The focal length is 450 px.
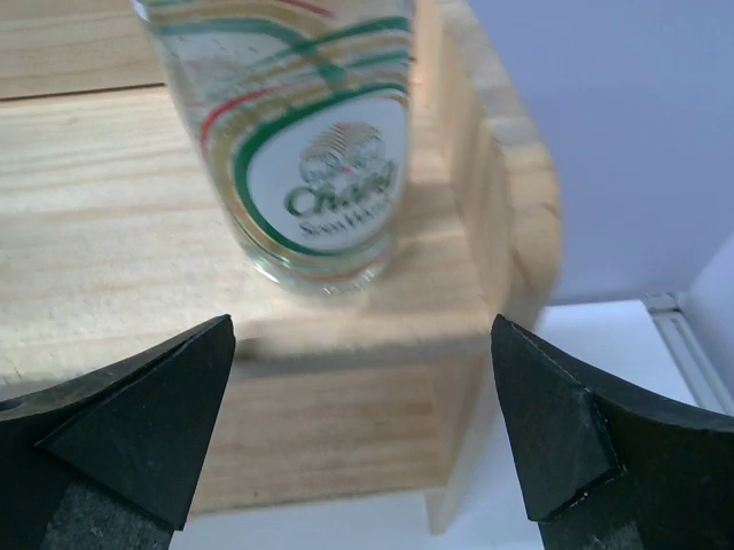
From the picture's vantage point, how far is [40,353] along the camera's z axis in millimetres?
155

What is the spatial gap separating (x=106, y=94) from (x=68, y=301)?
15.2 cm

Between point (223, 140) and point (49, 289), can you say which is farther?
point (49, 289)

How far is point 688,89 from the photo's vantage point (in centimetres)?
40.9

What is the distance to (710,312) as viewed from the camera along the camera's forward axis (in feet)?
2.068

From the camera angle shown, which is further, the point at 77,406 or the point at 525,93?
the point at 525,93

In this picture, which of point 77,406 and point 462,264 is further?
point 462,264

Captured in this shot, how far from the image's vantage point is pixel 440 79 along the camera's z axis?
20.7cm

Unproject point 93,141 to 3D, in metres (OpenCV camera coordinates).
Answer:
(-0.146, -0.068, 0.231)

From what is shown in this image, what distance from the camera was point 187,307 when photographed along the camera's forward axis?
16.4 centimetres

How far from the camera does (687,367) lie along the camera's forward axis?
599mm

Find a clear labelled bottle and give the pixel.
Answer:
[315, 149]

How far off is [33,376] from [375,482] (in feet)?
0.784

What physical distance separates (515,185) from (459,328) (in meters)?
0.052

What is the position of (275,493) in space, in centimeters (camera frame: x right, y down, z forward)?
(-7.3, 15.9, 32.3)

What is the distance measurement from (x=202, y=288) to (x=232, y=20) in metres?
0.106

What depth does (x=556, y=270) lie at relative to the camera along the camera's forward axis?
13.6cm

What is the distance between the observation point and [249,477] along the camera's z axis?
1.083 feet
